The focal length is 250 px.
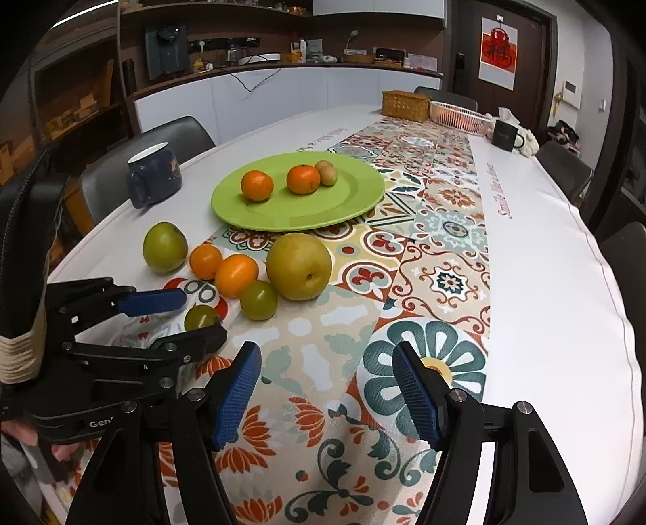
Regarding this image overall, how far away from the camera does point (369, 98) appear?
5.058ft

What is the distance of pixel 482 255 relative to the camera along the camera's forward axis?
0.227 metres

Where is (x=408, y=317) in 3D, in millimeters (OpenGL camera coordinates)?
(62, -29, -179)

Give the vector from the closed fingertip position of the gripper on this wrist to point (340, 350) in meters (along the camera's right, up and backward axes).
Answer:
(0.008, -0.012, -0.033)

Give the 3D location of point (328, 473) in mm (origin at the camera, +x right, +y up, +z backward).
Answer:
(1, -109, -107)

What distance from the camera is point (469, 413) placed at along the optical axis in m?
0.064

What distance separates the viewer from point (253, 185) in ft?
0.860

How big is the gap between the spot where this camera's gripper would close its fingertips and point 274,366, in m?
0.049

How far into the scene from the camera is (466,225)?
0.263m

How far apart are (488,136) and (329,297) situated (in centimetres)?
93.3

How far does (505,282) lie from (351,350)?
0.171m

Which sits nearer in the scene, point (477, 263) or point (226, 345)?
point (226, 345)

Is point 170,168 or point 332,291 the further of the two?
point 170,168

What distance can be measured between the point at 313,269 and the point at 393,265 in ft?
0.279

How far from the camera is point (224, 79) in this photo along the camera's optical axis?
2.718 feet

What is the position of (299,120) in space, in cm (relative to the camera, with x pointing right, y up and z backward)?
(-8.6, 49.3, -66.2)

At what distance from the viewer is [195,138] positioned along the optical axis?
0.494 metres

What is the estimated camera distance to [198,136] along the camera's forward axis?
49.9 centimetres

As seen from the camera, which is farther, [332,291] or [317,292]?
[332,291]

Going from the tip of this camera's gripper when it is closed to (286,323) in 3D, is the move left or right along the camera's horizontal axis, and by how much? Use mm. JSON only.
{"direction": "left", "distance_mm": 30}

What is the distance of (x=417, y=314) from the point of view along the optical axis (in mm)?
180

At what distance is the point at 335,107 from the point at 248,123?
53.6cm

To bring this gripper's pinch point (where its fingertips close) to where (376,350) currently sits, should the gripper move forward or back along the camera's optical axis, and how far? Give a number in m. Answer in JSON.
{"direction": "forward", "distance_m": 0.032}

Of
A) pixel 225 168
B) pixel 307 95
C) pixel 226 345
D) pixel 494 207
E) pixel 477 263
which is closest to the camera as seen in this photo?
pixel 226 345

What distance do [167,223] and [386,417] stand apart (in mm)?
242

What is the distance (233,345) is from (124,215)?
1.179 ft

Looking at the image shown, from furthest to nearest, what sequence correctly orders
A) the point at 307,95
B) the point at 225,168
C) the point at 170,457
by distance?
the point at 307,95, the point at 225,168, the point at 170,457
